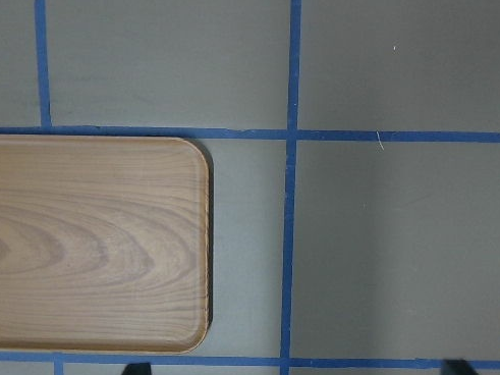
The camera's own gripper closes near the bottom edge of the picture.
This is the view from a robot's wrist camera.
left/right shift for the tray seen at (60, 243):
left by 0.21 meters
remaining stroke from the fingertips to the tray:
0.32 meters
